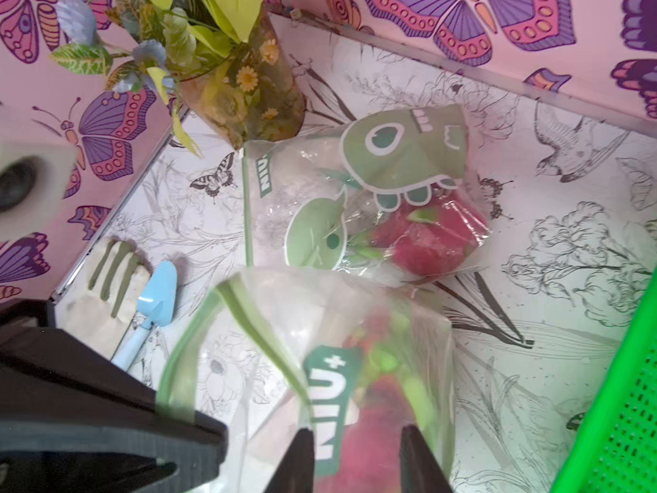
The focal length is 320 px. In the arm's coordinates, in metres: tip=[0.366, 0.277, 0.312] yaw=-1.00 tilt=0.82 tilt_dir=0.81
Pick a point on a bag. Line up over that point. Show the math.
Bag: pixel (360, 203)
Spot straight below the gripper: (419, 397)
Gap right in the picture ≈ -0.048 m
Gap up in the picture ≈ 0.186 m
Picture right, in the arm's axes = (cos(yaw), sin(yaw)) = (cos(-1.00), sin(-1.00)) = (0.540, -0.841)
Picture up, in the arm's axes = (-sin(yaw), cos(yaw)) = (0.841, 0.540)
Move = gap right × picture right + gap up × picture up = -0.048 × (0.540, -0.841) + 0.186 × (0.841, 0.540) = (0.131, 0.141) m
New position = tip + move = (0.366, 0.277) + (0.131, 0.141) = (0.497, 0.418) m
Length of the move = √(0.131² + 0.141²) = 0.192 m
Lined up before moving (within 0.02 m)? 0.192 ≥ 0.02, so no
